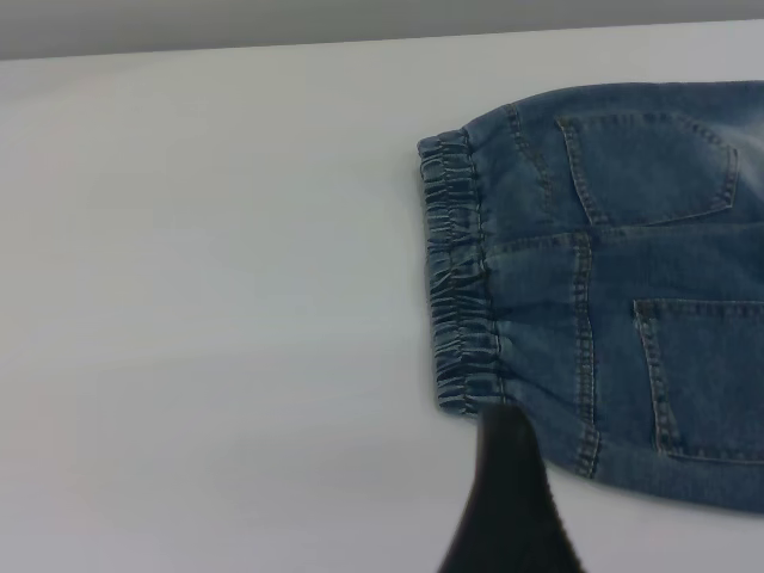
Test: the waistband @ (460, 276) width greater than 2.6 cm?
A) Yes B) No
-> A
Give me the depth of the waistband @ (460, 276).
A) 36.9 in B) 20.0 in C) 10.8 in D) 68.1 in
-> B
